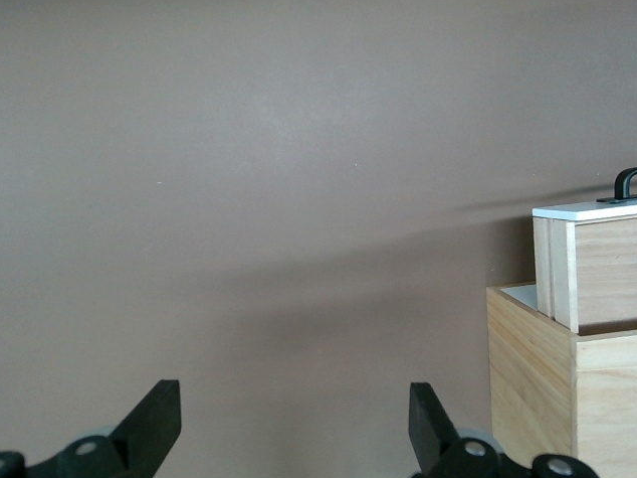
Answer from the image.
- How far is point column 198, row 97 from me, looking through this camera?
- About 52.9 centimetres.
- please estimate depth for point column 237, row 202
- That's 55.3 centimetres.
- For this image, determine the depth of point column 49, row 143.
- Looks like 53.4 centimetres.
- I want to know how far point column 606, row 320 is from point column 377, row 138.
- That's roughly 36.3 centimetres.
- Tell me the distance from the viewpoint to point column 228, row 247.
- Depth: 56.2 centimetres.
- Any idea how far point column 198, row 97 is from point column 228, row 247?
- They're about 20.9 centimetres apart.
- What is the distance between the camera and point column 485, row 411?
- That's 61.1 centimetres.
